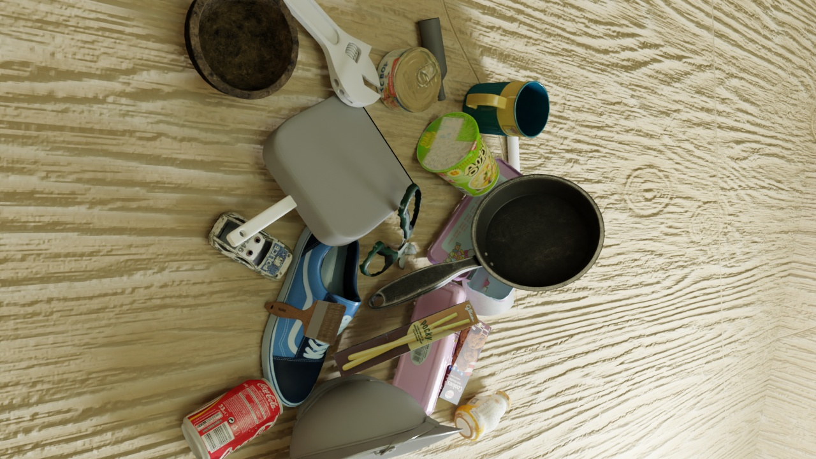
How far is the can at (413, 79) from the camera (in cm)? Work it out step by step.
Edge pixels: (412, 47), (412, 112)
True span ≈ 8.9 cm
Apparent span = 112 − 47 = 65 px
Focal length ≈ 580 px
Distance from the camera = focal length × true span ÷ apparent span = 580 × 8.9 ÷ 65 = 79.4 cm
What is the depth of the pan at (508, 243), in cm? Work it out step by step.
Edge pixels: (372, 294), (589, 270)
True span ≈ 31.5 cm
Apparent span = √((589 − 372)² + (294 − 270)²) = 218 px
Distance from the camera = focal length × true span ÷ apparent span = 580 × 31.5 ÷ 218 = 83.8 cm
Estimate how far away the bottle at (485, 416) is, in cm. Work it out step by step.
Edge pixels: (457, 427), (509, 396)
True span ≈ 10.7 cm
Apparent span = √((509 − 457)² + (427 − 396)²) = 61 px
Distance from the camera = focal length × true span ÷ apparent span = 580 × 10.7 ÷ 61 = 101.7 cm
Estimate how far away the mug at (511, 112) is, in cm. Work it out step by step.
Edge pixels: (462, 107), (549, 109)
True span ≈ 13.0 cm
Apparent span = √((549 − 462)² + (109 − 107)²) = 87 px
Distance from the camera = focal length × true span ÷ apparent span = 580 × 13.0 ÷ 87 = 86.7 cm
